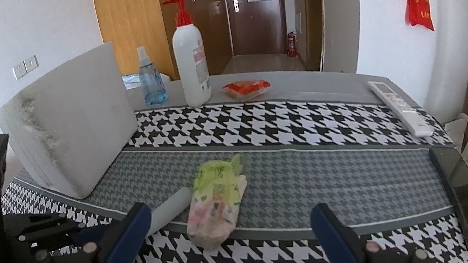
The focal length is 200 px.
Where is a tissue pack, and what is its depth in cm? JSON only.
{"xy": [217, 206], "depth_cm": 15.2}
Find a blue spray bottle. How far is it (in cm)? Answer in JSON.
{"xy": [151, 82], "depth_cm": 36.8}
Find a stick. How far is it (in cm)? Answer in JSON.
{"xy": [172, 210], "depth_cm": 17.6}
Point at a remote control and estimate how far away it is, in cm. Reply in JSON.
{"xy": [401, 108], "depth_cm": 24.4}
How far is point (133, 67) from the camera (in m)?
1.379
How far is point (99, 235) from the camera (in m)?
0.135
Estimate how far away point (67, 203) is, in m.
0.204
